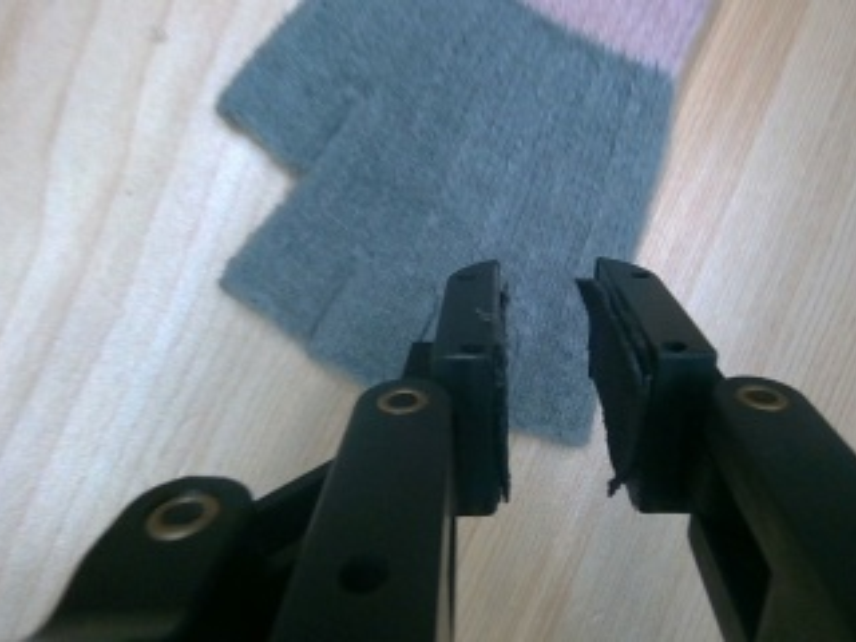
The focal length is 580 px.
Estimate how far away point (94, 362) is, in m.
0.134
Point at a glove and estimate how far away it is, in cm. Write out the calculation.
Pixel: (477, 148)
Endpoints: (221, 108), (641, 224)
Size in pixels = sqrt((641 - 221)^2 + (224 - 108)^2) = 436 px
True size: about 10.8 cm
Distance from the camera = focal length * true size / size in pixels = 580 * 10.8 / 436 = 14.4 cm
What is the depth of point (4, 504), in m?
0.129
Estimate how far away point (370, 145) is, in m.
0.141
